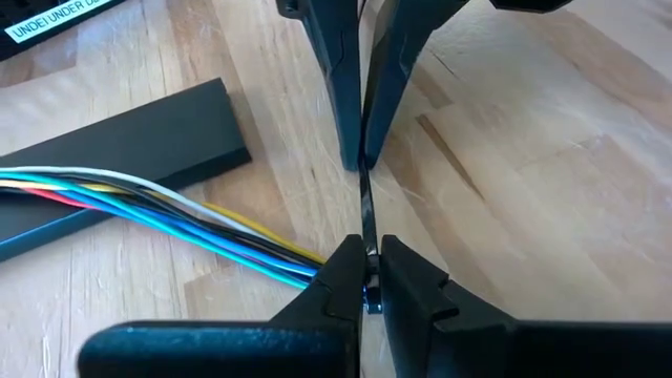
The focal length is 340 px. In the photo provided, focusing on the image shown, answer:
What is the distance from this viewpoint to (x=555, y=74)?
0.154 meters

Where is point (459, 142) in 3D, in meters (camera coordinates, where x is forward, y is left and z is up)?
(0.139, -0.050, 0.020)

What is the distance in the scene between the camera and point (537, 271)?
110mm

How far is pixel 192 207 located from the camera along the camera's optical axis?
12.5cm

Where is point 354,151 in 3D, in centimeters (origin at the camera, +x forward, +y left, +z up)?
(12.6, -0.6, 1.5)

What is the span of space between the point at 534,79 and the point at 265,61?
0.433 feet

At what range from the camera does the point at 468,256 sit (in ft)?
0.375

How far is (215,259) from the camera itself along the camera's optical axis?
123 millimetres

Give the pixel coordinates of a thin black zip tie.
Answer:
(365, 210)

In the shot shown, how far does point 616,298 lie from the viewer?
0.338 feet

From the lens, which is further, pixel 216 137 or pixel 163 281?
pixel 216 137

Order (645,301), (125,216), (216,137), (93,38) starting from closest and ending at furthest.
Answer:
(645,301)
(125,216)
(216,137)
(93,38)

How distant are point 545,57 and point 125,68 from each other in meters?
0.219

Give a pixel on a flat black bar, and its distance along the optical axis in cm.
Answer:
[126, 137], 14.8 cm

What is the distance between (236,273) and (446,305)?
8.0 centimetres

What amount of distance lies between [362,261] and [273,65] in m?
0.131

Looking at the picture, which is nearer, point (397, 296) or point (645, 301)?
point (397, 296)

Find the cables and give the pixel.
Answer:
(158, 205)

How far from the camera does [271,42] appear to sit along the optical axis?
187 mm

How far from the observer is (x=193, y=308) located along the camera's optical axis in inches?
4.50
